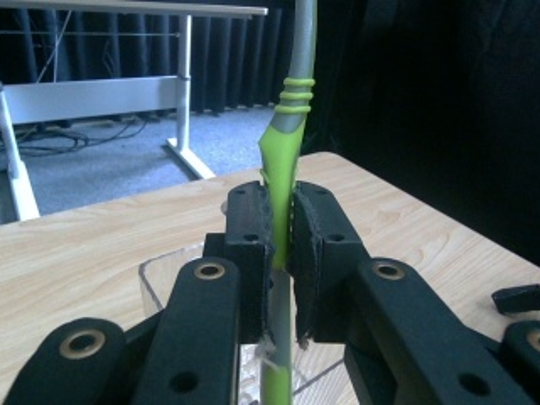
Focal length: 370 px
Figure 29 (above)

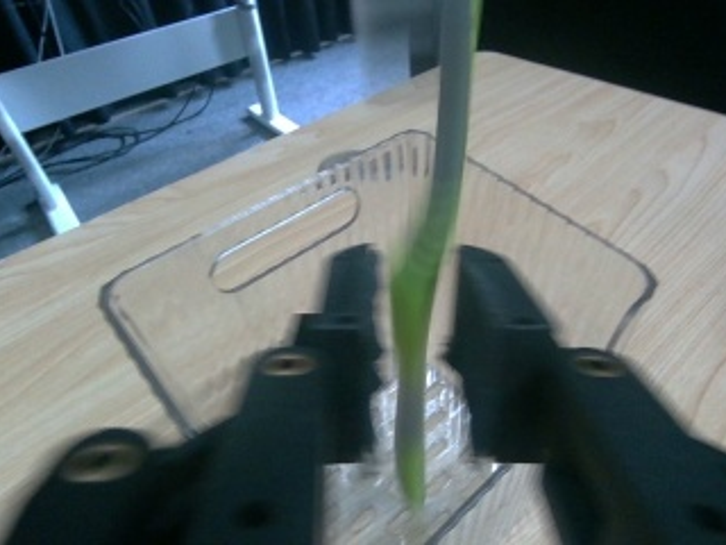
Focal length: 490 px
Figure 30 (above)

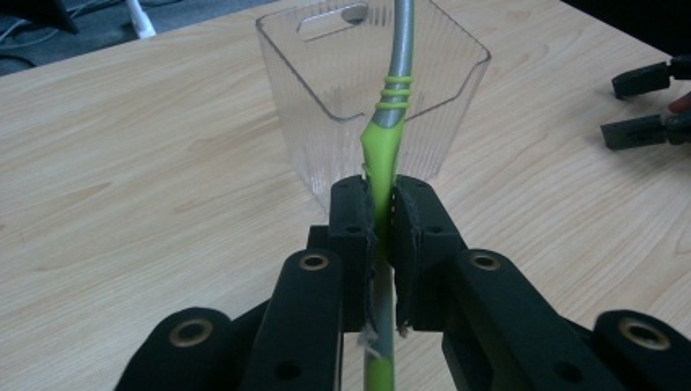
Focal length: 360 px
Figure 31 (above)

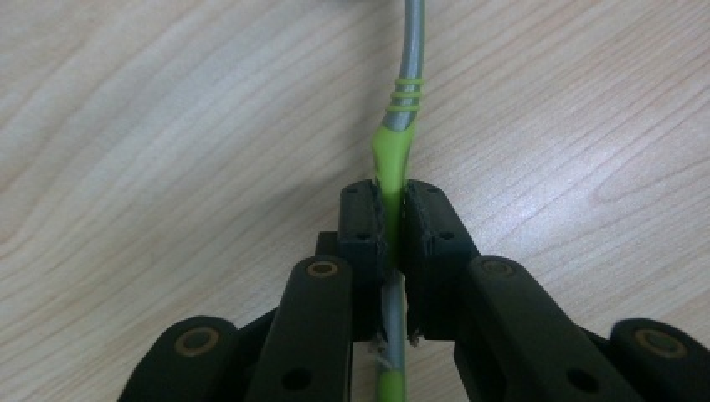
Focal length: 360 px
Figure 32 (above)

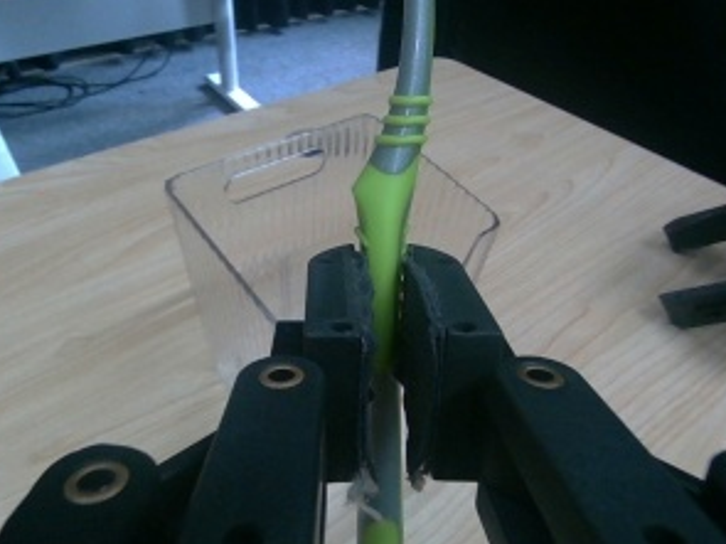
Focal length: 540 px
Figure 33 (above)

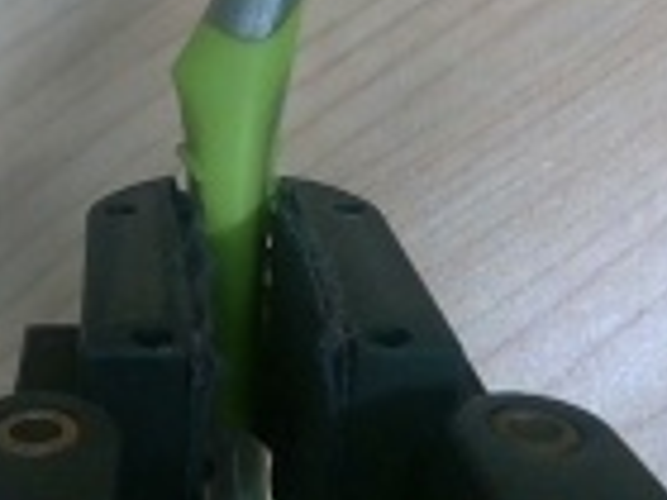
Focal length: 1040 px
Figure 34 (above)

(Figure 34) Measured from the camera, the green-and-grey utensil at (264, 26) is 95 millimetres away.
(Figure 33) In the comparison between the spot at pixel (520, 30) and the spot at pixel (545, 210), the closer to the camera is the spot at pixel (545, 210).
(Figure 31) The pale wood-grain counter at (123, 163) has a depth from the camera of 287 millimetres.
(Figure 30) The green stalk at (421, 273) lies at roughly 104 millimetres from the camera.
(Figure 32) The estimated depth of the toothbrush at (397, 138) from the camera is 92 millimetres.
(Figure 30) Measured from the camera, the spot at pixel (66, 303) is 288 millimetres away.
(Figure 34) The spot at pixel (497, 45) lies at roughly 149 millimetres from the camera.
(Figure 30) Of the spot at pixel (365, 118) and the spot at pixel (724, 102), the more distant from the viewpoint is the spot at pixel (724, 102).
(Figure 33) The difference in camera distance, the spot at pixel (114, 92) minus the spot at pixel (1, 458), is 1505 millimetres.
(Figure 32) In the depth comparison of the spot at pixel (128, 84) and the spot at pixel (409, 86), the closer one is the spot at pixel (409, 86).
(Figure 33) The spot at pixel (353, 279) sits 94 millimetres from the camera.
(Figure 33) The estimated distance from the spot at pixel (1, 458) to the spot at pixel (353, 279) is 234 millimetres.
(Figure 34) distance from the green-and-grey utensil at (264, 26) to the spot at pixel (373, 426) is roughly 38 millimetres
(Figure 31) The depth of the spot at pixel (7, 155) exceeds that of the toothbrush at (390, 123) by 191 millimetres.
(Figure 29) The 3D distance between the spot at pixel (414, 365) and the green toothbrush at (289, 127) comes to 66 millimetres.
